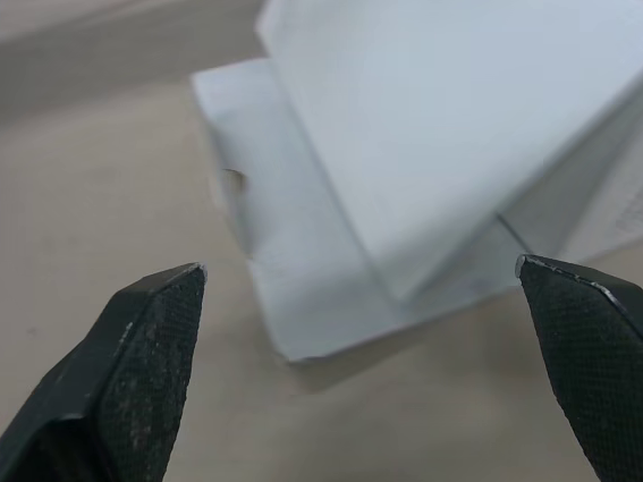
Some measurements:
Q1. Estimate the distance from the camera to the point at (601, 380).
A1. 0.072 meters

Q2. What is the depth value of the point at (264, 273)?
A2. 0.144 meters

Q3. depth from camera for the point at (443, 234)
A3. 0.114 meters

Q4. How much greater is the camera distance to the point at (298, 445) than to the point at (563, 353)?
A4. 0.026 meters

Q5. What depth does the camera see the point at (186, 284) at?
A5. 0.088 meters

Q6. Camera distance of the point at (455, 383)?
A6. 0.115 meters

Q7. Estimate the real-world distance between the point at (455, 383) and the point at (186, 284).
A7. 0.072 meters

